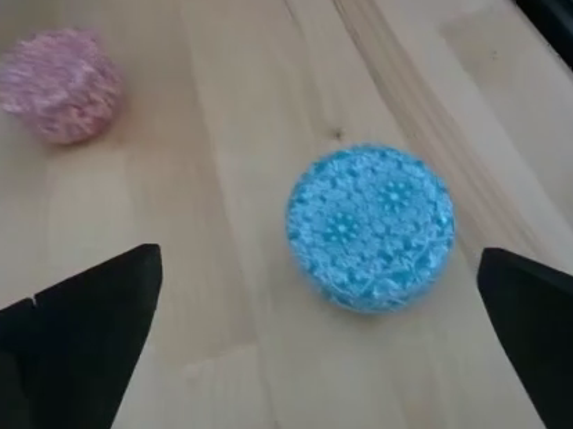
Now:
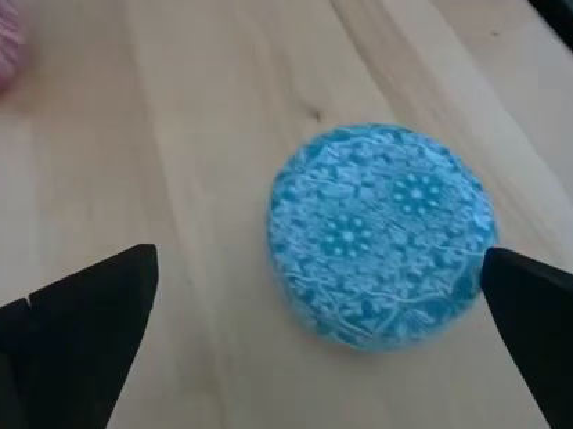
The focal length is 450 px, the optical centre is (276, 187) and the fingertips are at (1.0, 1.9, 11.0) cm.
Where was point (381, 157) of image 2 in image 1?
[369, 169]
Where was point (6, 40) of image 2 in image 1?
[108, 93]
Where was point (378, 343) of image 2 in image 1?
[366, 305]
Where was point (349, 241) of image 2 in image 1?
[342, 231]
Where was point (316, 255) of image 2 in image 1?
[318, 241]
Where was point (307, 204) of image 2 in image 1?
[312, 205]
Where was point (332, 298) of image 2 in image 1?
[328, 270]
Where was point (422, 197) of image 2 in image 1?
[398, 198]
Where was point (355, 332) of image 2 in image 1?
[345, 295]
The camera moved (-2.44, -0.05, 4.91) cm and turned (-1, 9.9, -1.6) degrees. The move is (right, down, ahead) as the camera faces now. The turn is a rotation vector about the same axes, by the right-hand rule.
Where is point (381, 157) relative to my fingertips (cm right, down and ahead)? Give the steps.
Same point in image 1: (369, 169)
Lens distortion: small
Corrected for the turn = (369, 169) rotated by (1, -9.9, 1.6) degrees = (291, 163)
Parallax in x = 291 - 381 = -90 px
Pixels from centre = 291 - 276 = 15 px
Depth = (focal length × move right - pixels from centre × move ahead) / parallax = (450 × (-2.44) - 15 × 4.91) / (-90) = (-1098 - 73.65) / (-90) = -1171.65 / (-90) = 13.0 cm
Right of the camera = (x - centre x) × depth / focal length = (381 - 276) × 13.0 / 450 = 3.0 cm
Down from the camera = (y - centre y) × depth / focal length = (157 - 187) × 13.0 / 450 = -0.9 cm
Offset = (right, down, depth) - fingertips = (3.0, -0.9, 13.0) - (1.0, 1.9, 11.0) = (2.0, -2.8, 2.0) cm
Would closing now pinch that exact spot? no
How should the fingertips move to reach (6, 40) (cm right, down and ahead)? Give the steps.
Same point in image 1: (108, 93)
Lens distortion: small
Corrected for the turn = (108, 93) rotated by (1, -9.9, 1.6) degrees = (15, 70)
Parallax in y = 70 - 40 = 30 px
Pixels from centre = 70 - 187 = -117 px
Depth = (focal length × move down - pixels from centre × move ahead) / parallax = (450 × (-0.05) - (-117) × 4.91) / 30 = (-22.5 - (-574.47)) / 30 = 551.97 / 30 = 18.4 cm
Right of the camera ≈ -11.2 cm
Down from the camera ≈ -6.1 cm
Offset = (right, down, depth) - fingertips = (-11.2, -6.1, 18.4) - (1.0, 1.9, 11.0) = (-12.2, -8.0, 7.4) cm
Would closing now pinch that exact spot? no
